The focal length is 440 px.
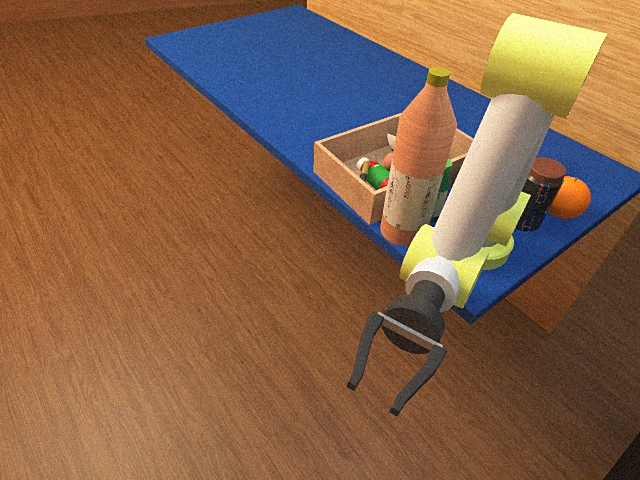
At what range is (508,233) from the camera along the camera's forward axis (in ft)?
2.317

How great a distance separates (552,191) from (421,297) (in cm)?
37.9

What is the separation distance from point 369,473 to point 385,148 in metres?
0.830

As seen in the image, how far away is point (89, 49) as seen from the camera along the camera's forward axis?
2.934 m

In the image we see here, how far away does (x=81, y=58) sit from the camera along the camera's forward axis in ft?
9.298

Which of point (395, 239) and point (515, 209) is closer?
point (515, 209)

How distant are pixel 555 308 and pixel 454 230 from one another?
3.335 ft

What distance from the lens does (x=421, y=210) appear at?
75.2 cm

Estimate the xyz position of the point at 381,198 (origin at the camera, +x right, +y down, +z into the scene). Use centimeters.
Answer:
(11.4, -7.7, 81.8)

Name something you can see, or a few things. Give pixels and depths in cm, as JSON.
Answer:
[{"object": "jar", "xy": [541, 192], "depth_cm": 77.8}]

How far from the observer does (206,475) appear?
1133 millimetres

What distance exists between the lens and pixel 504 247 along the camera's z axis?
2.526ft

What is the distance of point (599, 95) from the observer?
1.046 metres

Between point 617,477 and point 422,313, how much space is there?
0.905 meters

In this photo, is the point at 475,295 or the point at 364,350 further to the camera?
the point at 475,295

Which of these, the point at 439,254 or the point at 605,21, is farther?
the point at 605,21

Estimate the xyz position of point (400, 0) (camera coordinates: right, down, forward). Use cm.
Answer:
(25.4, -75.5, 139.0)

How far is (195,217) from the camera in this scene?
181.4 cm
